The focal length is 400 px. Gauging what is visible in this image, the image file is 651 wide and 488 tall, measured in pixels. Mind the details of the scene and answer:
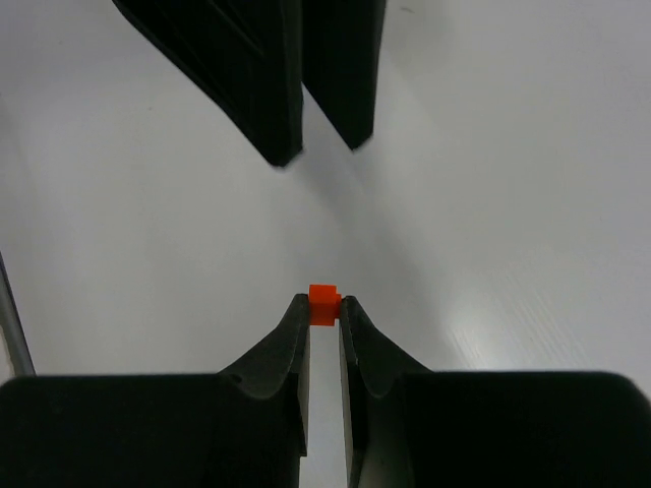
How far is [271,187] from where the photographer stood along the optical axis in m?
0.352

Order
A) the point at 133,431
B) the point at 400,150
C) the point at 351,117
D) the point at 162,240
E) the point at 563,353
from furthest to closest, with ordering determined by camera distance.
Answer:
the point at 162,240 > the point at 400,150 > the point at 563,353 > the point at 351,117 > the point at 133,431

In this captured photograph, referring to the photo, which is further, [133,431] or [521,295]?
[521,295]

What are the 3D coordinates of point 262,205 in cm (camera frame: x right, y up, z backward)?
(-6.1, 3.8, -35.1)

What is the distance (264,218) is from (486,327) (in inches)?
7.91

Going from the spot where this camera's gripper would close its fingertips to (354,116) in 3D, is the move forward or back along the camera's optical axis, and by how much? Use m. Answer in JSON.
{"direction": "forward", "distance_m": 0.043}

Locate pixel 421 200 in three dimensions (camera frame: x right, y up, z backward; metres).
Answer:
(0.072, 0.039, -0.324)

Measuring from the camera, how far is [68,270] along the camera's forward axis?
0.383m

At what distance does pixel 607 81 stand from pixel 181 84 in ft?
1.215

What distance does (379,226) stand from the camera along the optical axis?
12.89 inches

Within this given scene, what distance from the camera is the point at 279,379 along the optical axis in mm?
76

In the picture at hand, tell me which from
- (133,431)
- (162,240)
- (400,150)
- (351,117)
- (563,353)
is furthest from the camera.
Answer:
(162,240)

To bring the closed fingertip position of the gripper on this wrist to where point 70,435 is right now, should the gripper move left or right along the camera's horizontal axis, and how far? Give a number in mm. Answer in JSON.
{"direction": "left", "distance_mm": 18}

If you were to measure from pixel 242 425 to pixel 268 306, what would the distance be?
0.968ft

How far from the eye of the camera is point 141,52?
1.319ft

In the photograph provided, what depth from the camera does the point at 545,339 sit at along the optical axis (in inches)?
11.44

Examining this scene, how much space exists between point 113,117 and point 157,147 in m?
0.064

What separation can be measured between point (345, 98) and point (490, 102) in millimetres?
188

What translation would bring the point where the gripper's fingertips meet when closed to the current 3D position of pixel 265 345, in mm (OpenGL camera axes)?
(-14, -2, 51)

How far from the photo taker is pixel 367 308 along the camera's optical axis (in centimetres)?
32.0

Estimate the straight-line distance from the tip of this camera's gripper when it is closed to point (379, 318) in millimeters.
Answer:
176

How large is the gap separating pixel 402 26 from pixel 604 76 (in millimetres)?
168

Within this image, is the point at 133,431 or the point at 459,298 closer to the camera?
the point at 133,431

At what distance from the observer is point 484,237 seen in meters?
0.309

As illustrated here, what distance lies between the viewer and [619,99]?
30.3 cm

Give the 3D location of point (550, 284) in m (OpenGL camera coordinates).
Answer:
(0.162, -0.026, -0.295)

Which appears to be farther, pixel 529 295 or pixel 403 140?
pixel 403 140
